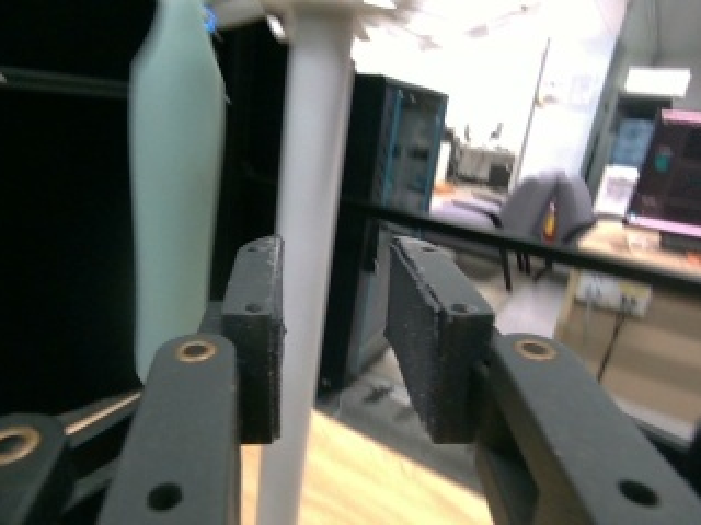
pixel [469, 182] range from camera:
4.877 metres
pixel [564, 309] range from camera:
1.460 metres
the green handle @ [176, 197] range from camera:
0.129 metres
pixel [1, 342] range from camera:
1.060 metres
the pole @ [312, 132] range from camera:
0.145 metres
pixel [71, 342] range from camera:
1.215 metres
